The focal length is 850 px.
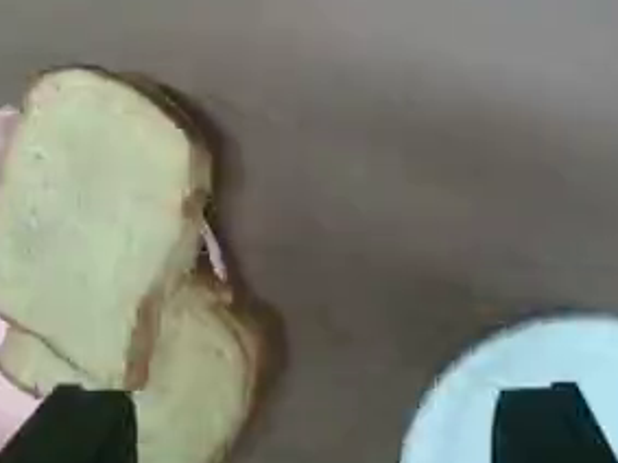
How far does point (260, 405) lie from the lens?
47.9cm

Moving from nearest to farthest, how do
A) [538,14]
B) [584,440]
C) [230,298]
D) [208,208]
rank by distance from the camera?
[584,440]
[538,14]
[230,298]
[208,208]

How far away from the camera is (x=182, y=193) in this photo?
16.04 inches

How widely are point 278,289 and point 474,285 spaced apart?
0.105 metres

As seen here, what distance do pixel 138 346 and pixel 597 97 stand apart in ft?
0.847

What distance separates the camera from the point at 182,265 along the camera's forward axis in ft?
1.393

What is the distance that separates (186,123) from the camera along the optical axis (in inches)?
16.17

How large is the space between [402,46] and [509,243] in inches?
4.52

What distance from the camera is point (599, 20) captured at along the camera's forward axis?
40.0 cm

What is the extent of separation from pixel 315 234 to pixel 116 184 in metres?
0.106

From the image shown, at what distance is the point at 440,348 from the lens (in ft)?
1.475

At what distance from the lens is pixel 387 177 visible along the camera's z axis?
0.439 m

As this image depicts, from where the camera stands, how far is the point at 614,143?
0.410 m

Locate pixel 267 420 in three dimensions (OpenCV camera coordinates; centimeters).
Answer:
(-2.2, 10.2, 47.9)

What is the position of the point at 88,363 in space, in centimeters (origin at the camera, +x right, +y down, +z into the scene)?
(-10.9, 6.4, 43.8)

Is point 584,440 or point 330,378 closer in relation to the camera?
point 584,440

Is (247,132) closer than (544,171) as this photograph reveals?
No

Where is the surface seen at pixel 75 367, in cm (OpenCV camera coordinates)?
(-11.7, 6.8, 44.7)

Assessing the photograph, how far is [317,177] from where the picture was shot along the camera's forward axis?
447 millimetres

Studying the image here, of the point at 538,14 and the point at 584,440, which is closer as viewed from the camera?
the point at 584,440

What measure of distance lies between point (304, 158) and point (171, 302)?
100 millimetres

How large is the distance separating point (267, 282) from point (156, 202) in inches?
3.31

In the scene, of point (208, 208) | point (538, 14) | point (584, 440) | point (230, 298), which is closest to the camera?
point (584, 440)
